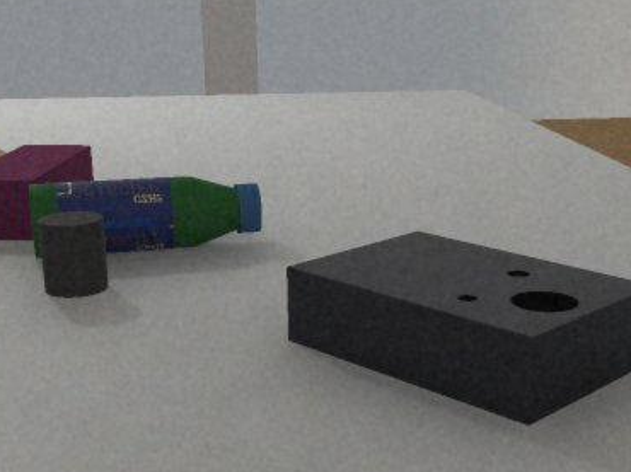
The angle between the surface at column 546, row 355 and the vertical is 0 deg.
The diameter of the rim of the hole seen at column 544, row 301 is 0.028 m.
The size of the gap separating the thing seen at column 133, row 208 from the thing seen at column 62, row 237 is 0.032 m.
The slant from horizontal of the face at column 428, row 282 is 0 deg.
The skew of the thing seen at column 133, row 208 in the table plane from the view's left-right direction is 13 deg.
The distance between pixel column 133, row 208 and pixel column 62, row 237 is 0.077 m.
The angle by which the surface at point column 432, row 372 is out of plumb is 0 deg.
